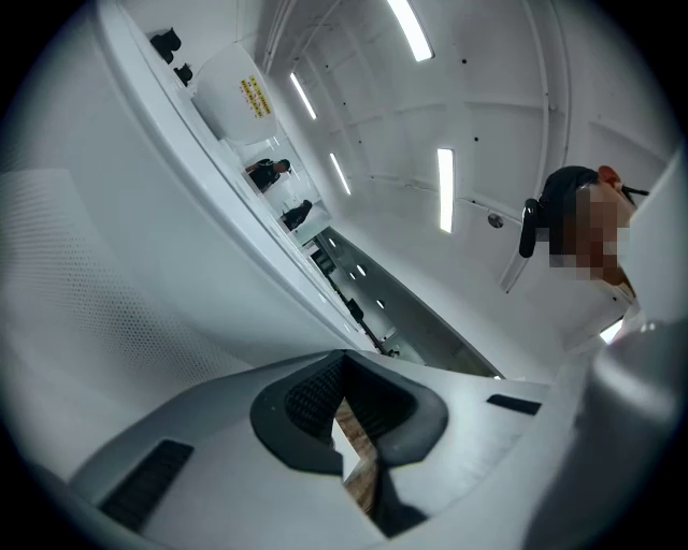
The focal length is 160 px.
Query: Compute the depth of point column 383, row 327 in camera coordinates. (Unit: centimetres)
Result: 649.1 centimetres
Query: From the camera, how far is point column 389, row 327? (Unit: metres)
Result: 6.526 metres
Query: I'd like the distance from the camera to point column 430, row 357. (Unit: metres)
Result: 5.795 metres
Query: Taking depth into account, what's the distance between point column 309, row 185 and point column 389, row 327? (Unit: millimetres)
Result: 6261 millimetres
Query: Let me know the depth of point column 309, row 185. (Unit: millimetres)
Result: 4906 millimetres
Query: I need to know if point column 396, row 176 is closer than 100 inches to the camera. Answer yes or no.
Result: no
